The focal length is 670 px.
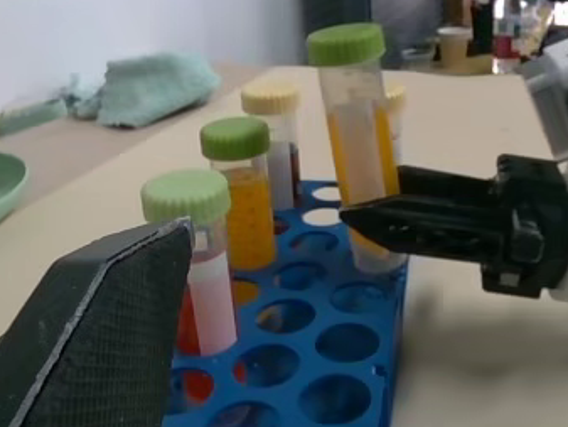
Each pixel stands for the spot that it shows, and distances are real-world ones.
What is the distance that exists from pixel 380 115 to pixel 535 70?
7.1 cm

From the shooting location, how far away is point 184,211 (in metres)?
0.259

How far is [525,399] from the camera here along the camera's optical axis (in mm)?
305

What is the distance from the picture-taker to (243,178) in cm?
33.3

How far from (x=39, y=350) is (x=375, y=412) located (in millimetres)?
202

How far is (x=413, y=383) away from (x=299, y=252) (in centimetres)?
9.3

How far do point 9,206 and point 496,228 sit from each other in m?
0.401

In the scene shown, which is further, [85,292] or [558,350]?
[558,350]

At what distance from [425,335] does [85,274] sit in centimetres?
30.6

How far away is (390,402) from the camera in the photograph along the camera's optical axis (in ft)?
0.968

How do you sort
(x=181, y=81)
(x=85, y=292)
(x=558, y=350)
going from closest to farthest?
(x=85, y=292) < (x=558, y=350) < (x=181, y=81)

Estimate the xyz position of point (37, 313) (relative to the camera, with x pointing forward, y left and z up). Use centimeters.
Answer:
(7.2, 2.5, -1.0)

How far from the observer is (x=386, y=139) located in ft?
0.987

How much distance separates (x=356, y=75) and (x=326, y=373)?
0.124 metres

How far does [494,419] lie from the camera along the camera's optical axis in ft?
0.971

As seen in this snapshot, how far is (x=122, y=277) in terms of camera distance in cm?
8.0

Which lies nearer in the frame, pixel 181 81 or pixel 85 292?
pixel 85 292

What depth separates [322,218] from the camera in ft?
1.347

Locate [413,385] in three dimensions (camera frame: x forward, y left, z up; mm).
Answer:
(325, -65, -85)

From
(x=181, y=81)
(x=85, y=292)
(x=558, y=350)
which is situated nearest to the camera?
(x=85, y=292)

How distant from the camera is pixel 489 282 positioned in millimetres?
309

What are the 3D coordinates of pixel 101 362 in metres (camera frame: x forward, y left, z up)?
(0.074, 0.019, -0.016)
